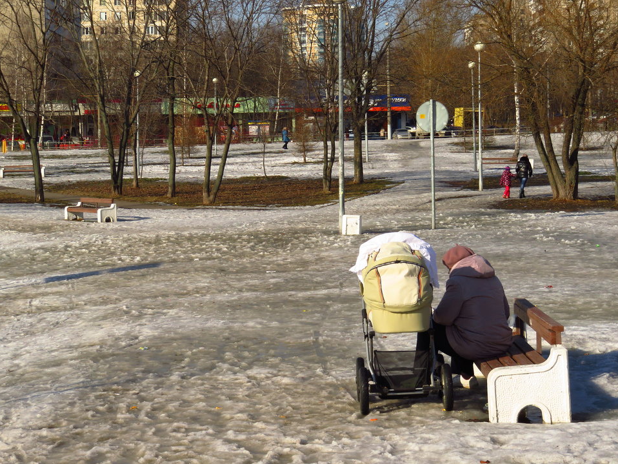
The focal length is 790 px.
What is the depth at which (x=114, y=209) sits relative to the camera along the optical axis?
22.8 m

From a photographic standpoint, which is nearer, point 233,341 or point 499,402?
point 499,402

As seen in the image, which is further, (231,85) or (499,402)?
(231,85)

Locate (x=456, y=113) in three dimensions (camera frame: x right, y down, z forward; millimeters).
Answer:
(10937, -8807, 58453)

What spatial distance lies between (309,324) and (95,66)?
27776 millimetres

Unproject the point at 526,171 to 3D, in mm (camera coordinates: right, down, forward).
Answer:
(7371, -2037, 26744)

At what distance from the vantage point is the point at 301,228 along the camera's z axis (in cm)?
2019

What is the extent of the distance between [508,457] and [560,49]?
2015 cm

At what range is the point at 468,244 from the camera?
635 inches

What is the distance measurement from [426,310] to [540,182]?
30057mm

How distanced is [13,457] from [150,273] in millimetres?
8499

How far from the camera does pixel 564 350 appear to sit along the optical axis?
5729mm

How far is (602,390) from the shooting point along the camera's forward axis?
261 inches

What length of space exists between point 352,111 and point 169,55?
10786 mm

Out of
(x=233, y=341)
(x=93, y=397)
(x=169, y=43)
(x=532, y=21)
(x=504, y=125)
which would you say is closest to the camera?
(x=93, y=397)

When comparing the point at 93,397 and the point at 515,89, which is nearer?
the point at 93,397

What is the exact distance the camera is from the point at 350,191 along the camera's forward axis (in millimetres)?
34430

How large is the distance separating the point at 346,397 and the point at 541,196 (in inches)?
883

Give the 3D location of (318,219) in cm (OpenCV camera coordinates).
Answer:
(27, -35, 2242)

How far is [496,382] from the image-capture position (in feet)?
19.0

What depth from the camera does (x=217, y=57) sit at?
2763 cm

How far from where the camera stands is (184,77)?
97.0 feet

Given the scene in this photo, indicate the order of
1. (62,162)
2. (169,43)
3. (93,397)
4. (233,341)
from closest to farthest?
1. (93,397)
2. (233,341)
3. (169,43)
4. (62,162)
